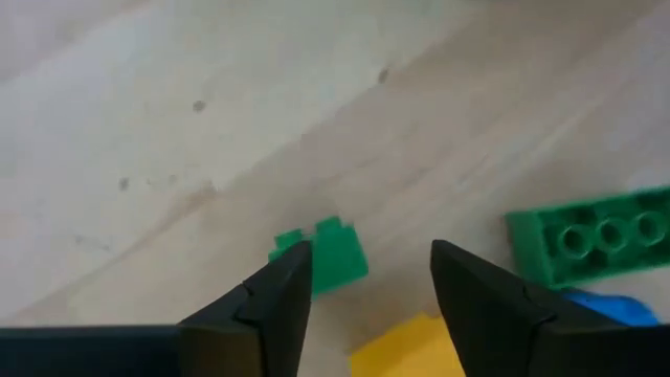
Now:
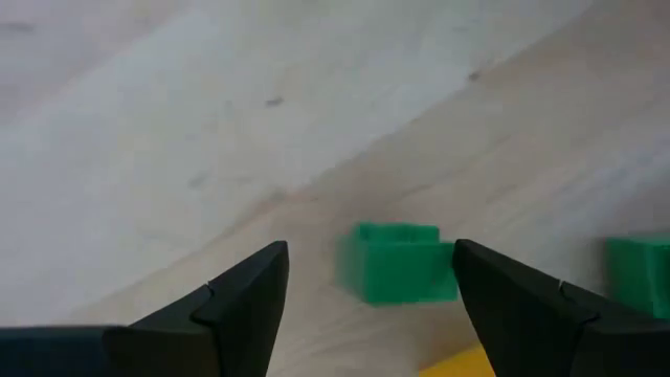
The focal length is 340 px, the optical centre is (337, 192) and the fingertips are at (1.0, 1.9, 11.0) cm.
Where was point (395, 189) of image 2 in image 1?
[314, 179]
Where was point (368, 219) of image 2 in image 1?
[290, 211]
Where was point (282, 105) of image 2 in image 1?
[204, 109]
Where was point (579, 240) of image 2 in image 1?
[484, 218]
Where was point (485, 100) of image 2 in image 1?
[393, 96]
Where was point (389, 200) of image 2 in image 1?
[309, 191]
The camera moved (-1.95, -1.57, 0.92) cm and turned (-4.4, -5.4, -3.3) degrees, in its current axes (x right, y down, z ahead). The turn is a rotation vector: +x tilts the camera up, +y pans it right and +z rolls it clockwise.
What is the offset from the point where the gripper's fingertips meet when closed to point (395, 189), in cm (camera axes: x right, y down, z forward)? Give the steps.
Same point in image 1: (314, 179)
Lens distortion: small
Without the rotation = (314, 179) rotated by (4.4, 5.4, 3.3) degrees = (348, 152)
Shift in x = 348 - 395 = -47 px
Pixels from centre = 348 - 337 = 11 px
Depth = (focal length · move right - pixels from centre · move ahead) / shift = (340 · (-1.95) - 11 · 0.92) / (-47) = (-663 - 10.12) / (-47) = -673.12 / (-47) = 14.3 cm
Right of the camera = (x - centre x) · depth / focal length = (395 - 337) · 14.3 / 340 = 2.4 cm
Down from the camera = (y - centre y) · depth / focal length = (189 - 192) · 14.3 / 340 = -0.1 cm
From the fingertips = (right, down, depth) - fingertips = (2.4, -0.1, 14.3) - (1.0, 1.9, 11.0) = (1.4, -2.0, 3.3) cm
Between the fingers? no
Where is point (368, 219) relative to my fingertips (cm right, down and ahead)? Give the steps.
Same point in image 1: (290, 211)
Lens distortion: small
Without the rotation = (290, 211) rotated by (4.4, 5.4, 3.3) degrees = (322, 183)
Shift in x = 322 - 368 = -46 px
Pixels from centre = 322 - 337 = -15 px
Depth = (focal length · move right - pixels from centre · move ahead) / shift = (340 · (-1.95) - (-15) · 0.92) / (-46) = (-663 - (-13.8)) / (-46) = -649.2 / (-46) = 14.1 cm
Right of the camera = (x - centre x) · depth / focal length = (368 - 337) · 14.1 / 340 = 1.3 cm
Down from the camera = (y - centre y) · depth / focal length = (219 - 192) · 14.1 / 340 = 1.1 cm
From the fingertips = (right, down, depth) - fingertips = (1.3, 1.1, 14.1) - (1.0, 1.9, 11.0) = (0.3, -0.8, 3.1) cm
Between the fingers? no
